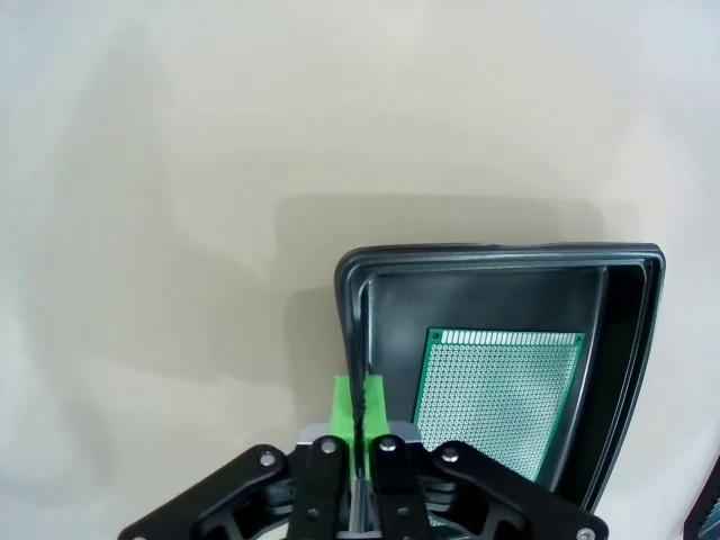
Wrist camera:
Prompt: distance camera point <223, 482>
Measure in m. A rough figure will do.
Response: Around 0.09m.

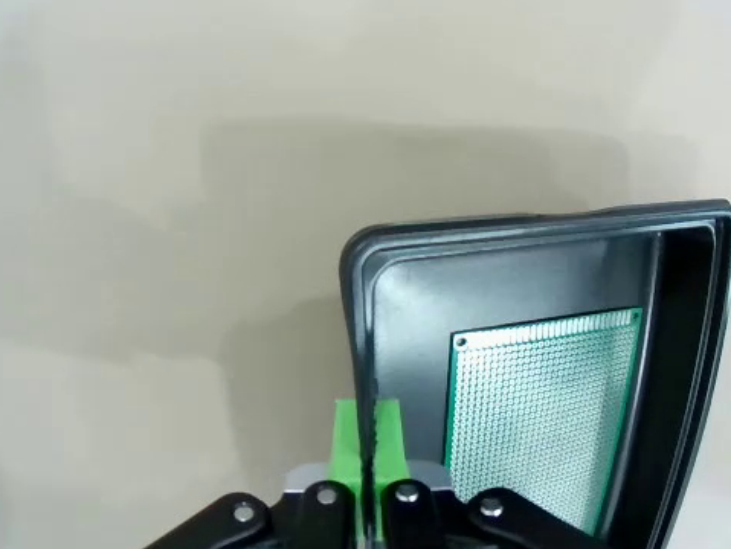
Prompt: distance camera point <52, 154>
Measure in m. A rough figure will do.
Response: Around 0.16m.

